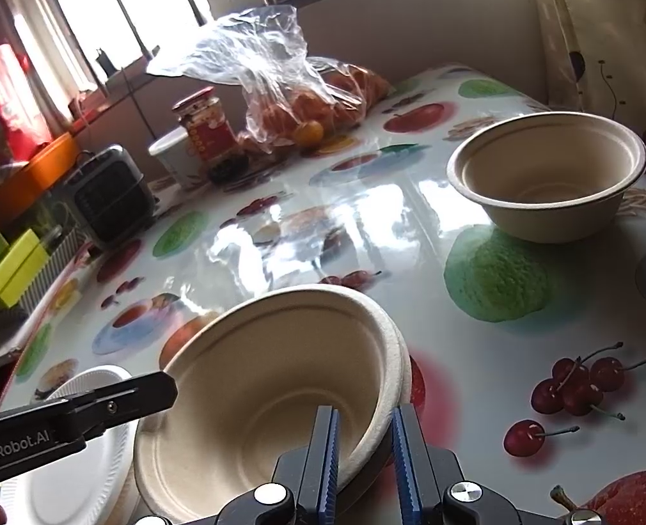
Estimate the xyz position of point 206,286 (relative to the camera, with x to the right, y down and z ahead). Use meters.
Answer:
(-0.104, 0.019, 0.343)

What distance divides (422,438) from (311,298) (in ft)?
0.343

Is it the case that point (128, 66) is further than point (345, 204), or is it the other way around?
point (128, 66)

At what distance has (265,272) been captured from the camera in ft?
1.054

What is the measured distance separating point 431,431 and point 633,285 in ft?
0.459

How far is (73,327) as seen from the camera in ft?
1.352

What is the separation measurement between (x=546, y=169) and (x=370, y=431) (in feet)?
0.784

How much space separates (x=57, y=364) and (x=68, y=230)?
47.9 centimetres

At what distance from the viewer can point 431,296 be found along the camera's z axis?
0.754 ft

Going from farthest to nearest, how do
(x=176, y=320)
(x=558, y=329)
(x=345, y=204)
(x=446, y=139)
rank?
(x=446, y=139) > (x=345, y=204) > (x=176, y=320) > (x=558, y=329)

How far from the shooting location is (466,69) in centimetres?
55.6

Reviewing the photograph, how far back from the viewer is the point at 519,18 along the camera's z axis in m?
0.579

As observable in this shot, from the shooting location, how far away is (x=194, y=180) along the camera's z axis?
59.0cm

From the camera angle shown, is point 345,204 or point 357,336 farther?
point 345,204

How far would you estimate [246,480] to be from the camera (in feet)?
0.555

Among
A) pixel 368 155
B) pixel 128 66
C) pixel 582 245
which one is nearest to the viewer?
pixel 582 245

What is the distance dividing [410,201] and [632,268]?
0.186 meters

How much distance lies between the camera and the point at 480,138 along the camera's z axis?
0.262 metres

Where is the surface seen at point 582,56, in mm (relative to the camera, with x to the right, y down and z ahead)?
(332, -293, 391)

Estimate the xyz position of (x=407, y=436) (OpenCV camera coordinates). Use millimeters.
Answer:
(22, 46, 96)

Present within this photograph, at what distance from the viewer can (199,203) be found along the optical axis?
0.529m

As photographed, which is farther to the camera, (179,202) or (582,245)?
(179,202)

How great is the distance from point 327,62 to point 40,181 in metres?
0.619
